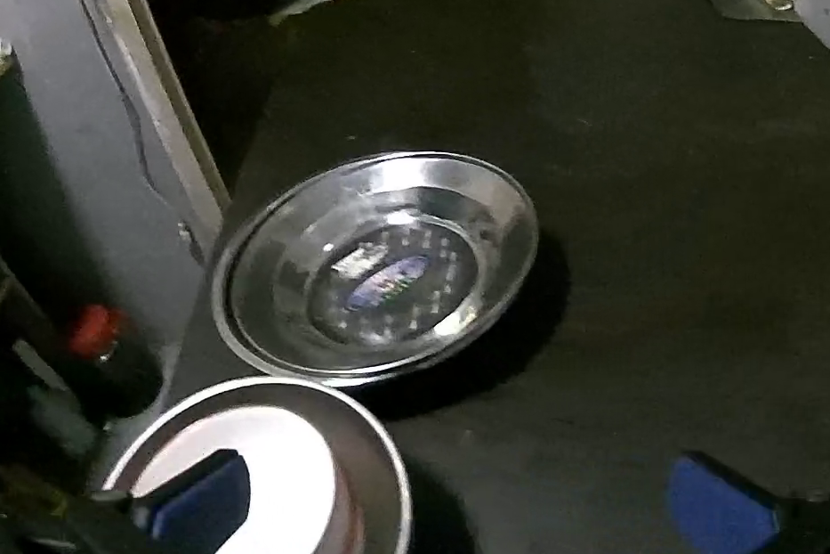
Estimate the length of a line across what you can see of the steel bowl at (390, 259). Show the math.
Physical size ≈ 16.8 cm
Opposite edges: (216, 321), (535, 215)
Size in the image = √((535 - 216)² + (321 - 215)²) = 336 px
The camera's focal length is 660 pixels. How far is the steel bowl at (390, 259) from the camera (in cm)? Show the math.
Depth = focal length × physical size / size in the image = 660 × 16.8 / 336 = 33.0 cm
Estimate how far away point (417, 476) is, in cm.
27.5
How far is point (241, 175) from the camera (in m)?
0.462
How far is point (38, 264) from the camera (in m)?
1.209
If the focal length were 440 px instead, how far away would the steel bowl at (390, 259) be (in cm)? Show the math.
Depth = focal length × physical size / size in the image = 440 × 16.8 / 336 = 22.0 cm
